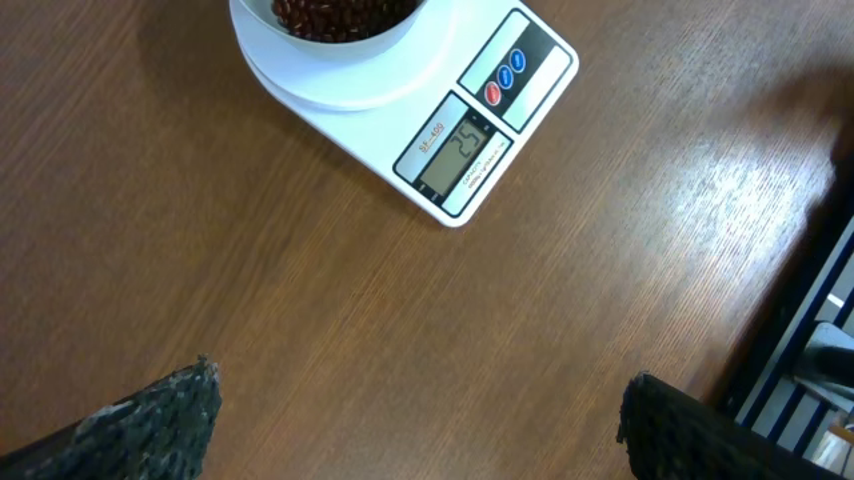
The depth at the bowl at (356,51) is 24.0 centimeters.
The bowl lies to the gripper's left.
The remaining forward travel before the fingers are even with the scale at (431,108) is 22.6 centimeters.
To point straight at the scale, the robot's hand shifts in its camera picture up.
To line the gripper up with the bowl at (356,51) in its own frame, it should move 3.9 centimeters to the left and 6.1 centimeters up.
